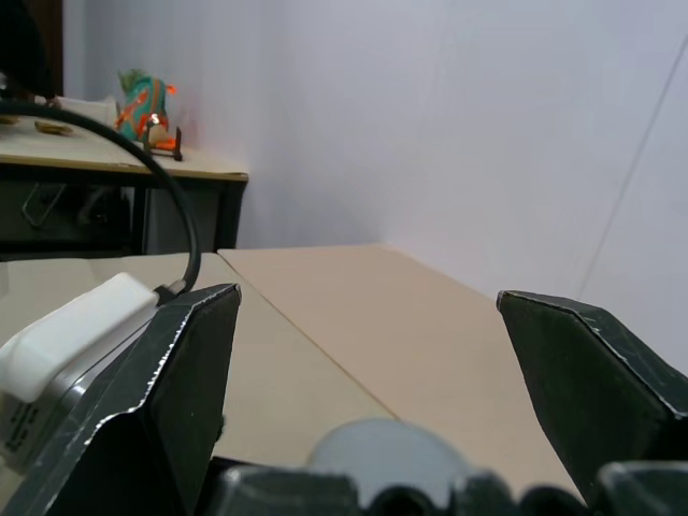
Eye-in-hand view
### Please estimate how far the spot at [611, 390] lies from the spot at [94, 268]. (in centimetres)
61.7 cm

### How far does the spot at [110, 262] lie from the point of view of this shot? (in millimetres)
583 mm

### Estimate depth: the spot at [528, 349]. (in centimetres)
8.9 cm

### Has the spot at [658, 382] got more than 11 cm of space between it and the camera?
no

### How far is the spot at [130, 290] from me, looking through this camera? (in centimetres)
12.7 cm

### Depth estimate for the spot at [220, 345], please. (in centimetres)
8.6 cm

